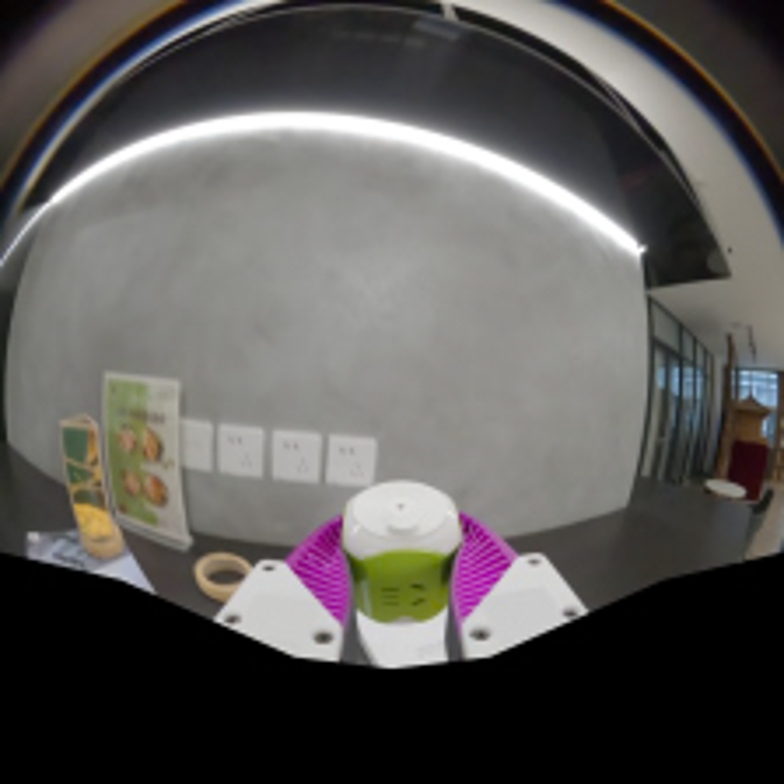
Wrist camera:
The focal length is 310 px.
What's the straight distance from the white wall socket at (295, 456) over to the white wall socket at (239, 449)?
105 mm
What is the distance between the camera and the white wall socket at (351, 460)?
543 mm
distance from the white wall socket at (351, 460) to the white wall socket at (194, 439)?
301 mm
